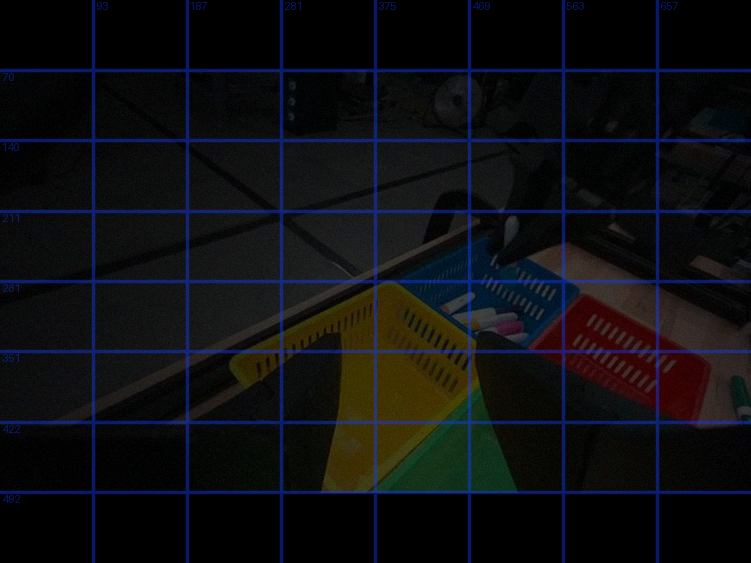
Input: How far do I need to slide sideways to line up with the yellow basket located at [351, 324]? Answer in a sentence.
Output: For the fingers to line up with the yellow basket located at [351, 324], the hand should shift 3.2 cm left.
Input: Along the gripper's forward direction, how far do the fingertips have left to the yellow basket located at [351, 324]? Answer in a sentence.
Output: Only counting the approach direction, the yellow basket located at [351, 324] is forward of the fingertip plane by 18.2 cm.
